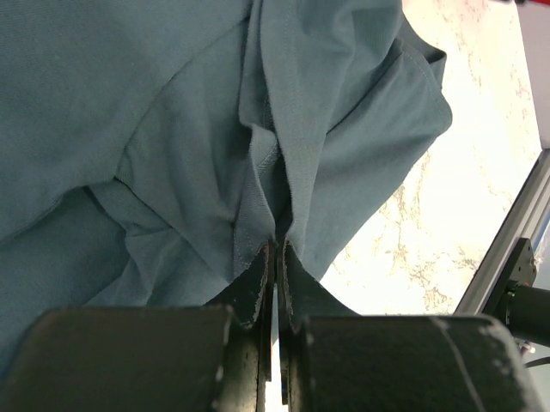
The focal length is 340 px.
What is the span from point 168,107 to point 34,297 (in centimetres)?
9.4

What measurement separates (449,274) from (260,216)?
25.8 cm

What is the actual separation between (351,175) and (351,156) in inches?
0.54

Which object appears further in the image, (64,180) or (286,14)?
(286,14)

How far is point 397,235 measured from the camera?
0.908 ft

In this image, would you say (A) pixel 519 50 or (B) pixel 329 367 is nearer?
(B) pixel 329 367

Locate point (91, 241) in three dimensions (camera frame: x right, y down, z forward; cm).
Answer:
(-7.8, 1.4, 13.8)

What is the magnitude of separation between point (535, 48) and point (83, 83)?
1.803ft

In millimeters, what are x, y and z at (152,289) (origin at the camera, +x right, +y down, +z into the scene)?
(-54, 35, 143)

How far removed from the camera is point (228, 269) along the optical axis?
165 mm

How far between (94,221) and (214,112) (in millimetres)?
76

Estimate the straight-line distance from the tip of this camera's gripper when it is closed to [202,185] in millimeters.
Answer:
45

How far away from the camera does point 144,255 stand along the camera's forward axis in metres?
0.143

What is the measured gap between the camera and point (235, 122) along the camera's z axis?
17.6 cm

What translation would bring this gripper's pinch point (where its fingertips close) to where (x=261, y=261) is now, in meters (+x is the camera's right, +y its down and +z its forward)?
(-0.005, 0.000, -0.035)

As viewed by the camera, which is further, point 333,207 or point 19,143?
point 333,207

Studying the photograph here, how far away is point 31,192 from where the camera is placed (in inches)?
4.81

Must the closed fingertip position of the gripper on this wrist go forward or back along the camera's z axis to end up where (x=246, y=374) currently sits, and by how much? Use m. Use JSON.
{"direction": "back", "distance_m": 0.094}

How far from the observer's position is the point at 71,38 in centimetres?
12.9

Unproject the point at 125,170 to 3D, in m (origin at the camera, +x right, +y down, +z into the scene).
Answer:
(-0.066, -0.016, 0.143)

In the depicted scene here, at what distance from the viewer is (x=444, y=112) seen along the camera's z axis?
27.6 centimetres

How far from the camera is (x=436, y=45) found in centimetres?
30.5

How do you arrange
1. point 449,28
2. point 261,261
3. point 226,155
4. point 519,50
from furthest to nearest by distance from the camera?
point 519,50
point 449,28
point 226,155
point 261,261

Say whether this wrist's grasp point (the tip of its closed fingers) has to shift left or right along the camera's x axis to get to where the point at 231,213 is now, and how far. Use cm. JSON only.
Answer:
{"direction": "left", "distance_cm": 2.2}

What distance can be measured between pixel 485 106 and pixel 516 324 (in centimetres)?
25.0

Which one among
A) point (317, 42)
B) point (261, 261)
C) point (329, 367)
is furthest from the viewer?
point (317, 42)

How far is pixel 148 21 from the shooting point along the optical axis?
0.145 meters
